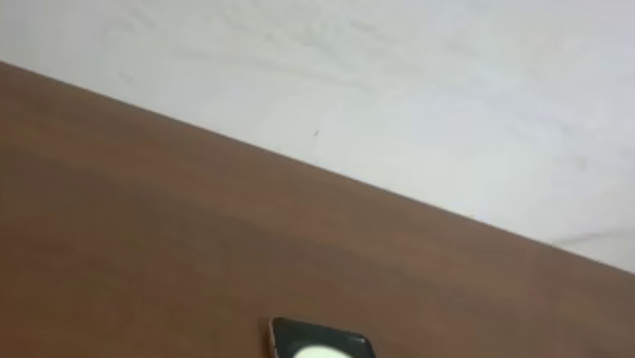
Query: Which object, the spot at pixel (x=450, y=316) or the spot at pixel (x=155, y=235), has more distance to the camera?
Result: the spot at pixel (x=450, y=316)
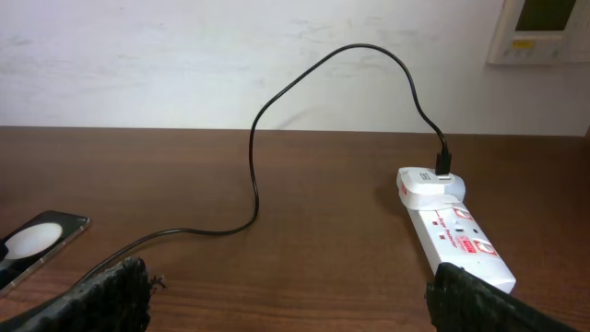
Query: Which object, the spot at pixel (x=299, y=192) or the spot at pixel (x=345, y=296), has more distance to the camera?
Result: the spot at pixel (x=299, y=192)
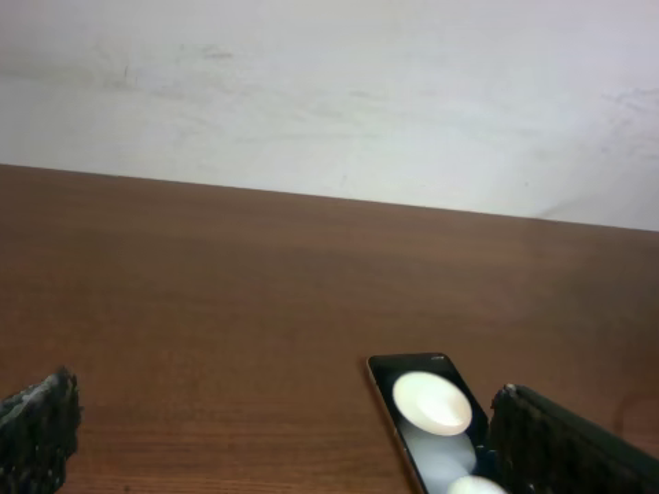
Query: Which object, the spot at pixel (x=315, y=378) or the spot at pixel (x=4, y=104), has more distance to the camera?
Result: the spot at pixel (x=4, y=104)
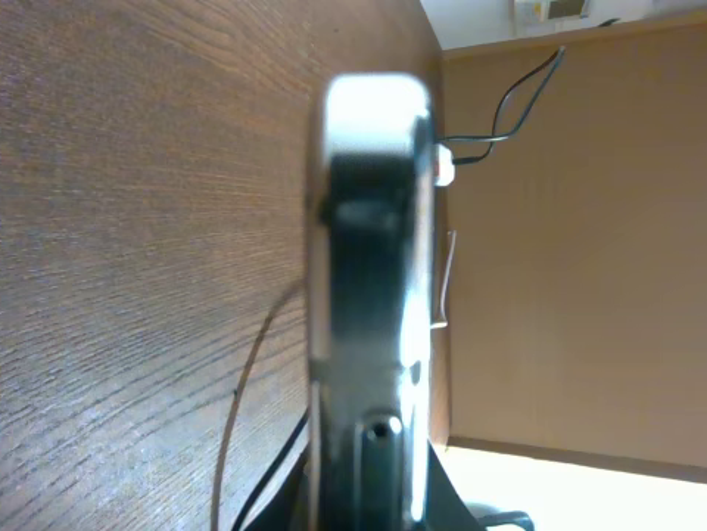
Query: Which object, the spot at pixel (x=296, y=295) or the spot at pixel (x=61, y=216), has more distance to the camera?
Result: the spot at pixel (x=296, y=295)
